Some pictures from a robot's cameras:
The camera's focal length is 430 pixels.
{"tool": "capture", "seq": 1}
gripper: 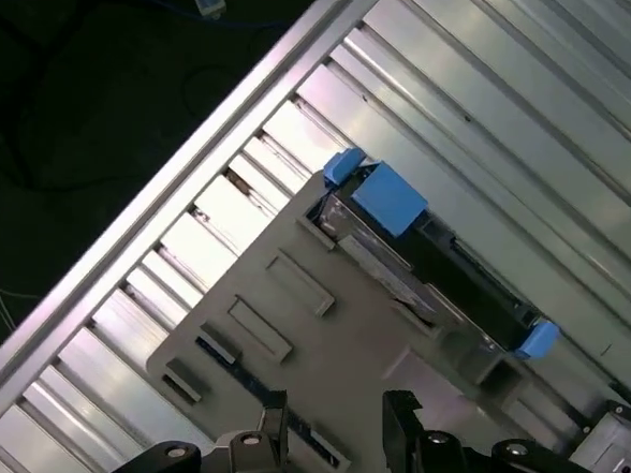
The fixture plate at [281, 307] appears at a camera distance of 32.2 centimeters.
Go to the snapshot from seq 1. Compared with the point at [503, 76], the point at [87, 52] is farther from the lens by 81.7 centimeters.
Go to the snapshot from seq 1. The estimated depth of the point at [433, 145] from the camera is 34.2 centimeters.
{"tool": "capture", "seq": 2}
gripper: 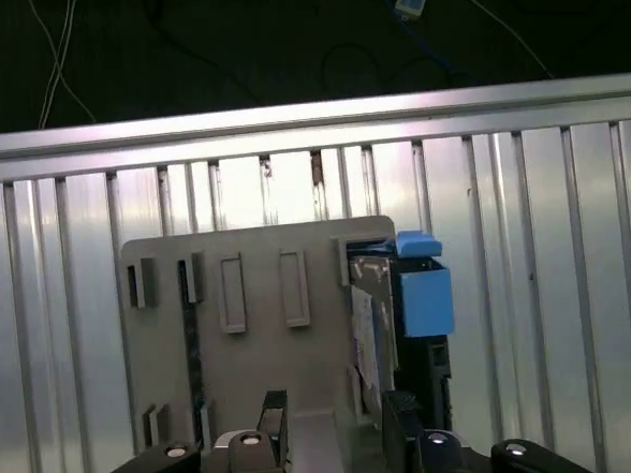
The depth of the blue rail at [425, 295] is 17.2 centimeters.
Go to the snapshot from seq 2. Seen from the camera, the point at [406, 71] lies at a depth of 118.2 centimeters.
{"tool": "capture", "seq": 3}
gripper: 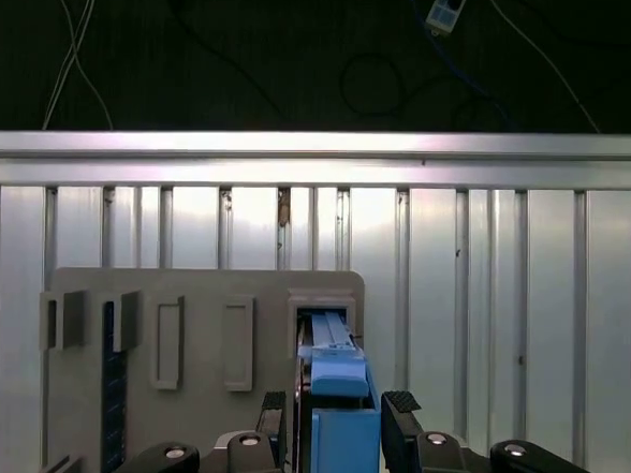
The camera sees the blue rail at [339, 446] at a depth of 12.5 centimeters.
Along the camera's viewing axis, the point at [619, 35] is 113.1 centimeters out.
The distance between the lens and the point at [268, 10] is 113.6 centimeters.
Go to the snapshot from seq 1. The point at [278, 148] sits 34.1 centimeters from the camera.
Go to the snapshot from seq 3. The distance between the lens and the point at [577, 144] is 28.6 centimeters.
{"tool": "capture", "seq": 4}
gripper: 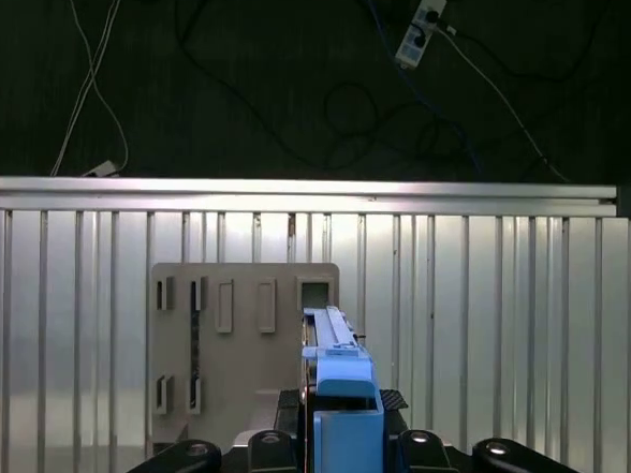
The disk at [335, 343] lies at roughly 15.7 centimeters from the camera.
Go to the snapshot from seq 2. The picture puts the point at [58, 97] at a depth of 116.3 centimeters.
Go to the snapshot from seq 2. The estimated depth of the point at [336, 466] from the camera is 23.8 centimeters.
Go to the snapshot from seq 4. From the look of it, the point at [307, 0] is 132.9 centimeters from the camera.
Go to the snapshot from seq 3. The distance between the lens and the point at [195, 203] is 28.8 centimeters.
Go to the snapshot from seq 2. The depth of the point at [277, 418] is 12.9 centimeters.
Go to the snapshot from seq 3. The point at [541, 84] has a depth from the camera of 112.8 centimeters.
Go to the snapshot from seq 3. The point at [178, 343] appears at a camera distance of 26.8 centimeters.
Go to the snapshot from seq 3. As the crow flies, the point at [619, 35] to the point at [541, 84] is 24.1 centimeters.
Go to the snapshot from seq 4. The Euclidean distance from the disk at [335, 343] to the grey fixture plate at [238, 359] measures 33.9 centimeters.
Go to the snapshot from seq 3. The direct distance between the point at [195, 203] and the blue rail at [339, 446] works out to 20.5 centimeters.
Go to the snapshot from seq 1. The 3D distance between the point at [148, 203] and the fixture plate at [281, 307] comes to 13.3 centimeters.
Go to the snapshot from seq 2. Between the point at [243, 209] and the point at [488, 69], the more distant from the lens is the point at [488, 69].
